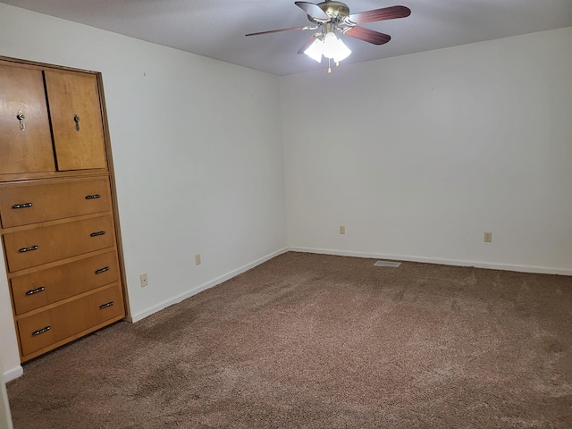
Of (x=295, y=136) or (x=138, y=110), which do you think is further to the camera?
(x=295, y=136)

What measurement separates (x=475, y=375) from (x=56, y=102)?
3.33 meters

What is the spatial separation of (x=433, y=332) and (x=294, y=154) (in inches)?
120

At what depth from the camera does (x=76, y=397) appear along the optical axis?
2.24 meters

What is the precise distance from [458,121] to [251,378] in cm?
340

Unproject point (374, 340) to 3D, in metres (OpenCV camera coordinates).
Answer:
(0.64, 0.92, 2.74)

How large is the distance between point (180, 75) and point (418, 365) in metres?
3.17

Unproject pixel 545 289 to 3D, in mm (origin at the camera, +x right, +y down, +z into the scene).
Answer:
(2416, 694, 3500)

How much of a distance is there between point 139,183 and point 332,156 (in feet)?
8.23

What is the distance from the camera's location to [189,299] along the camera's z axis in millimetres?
3697

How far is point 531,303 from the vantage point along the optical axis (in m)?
3.21

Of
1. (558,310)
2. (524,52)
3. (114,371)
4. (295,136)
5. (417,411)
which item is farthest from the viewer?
(295,136)

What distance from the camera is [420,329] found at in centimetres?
287

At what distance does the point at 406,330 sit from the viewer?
113 inches

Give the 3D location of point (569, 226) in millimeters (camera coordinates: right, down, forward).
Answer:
(2826, 120, 3746)

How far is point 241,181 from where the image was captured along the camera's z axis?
14.6 ft

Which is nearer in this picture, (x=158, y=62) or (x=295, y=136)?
(x=158, y=62)

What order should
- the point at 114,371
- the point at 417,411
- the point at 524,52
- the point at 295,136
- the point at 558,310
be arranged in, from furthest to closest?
1. the point at 295,136
2. the point at 524,52
3. the point at 558,310
4. the point at 114,371
5. the point at 417,411

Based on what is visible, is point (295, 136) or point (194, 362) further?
point (295, 136)

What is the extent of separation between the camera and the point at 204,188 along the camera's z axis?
12.8 ft

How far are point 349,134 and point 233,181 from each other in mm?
1574

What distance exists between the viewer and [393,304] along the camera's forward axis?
335 cm

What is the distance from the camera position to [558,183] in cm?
373
